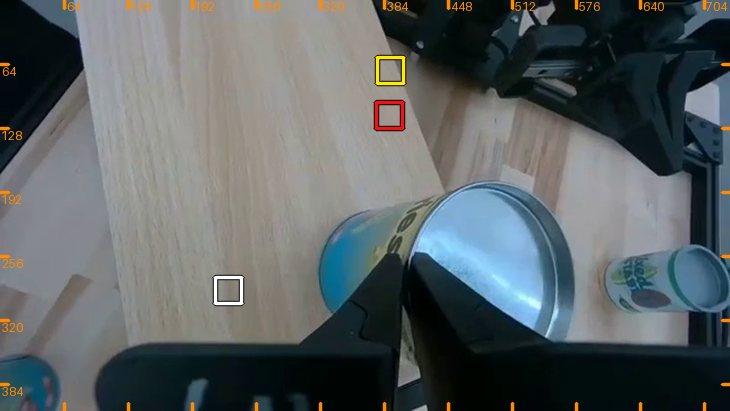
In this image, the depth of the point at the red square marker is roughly 254 millimeters.
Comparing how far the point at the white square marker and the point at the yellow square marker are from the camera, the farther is the point at the yellow square marker.
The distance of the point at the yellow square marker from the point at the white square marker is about 182 millimeters.
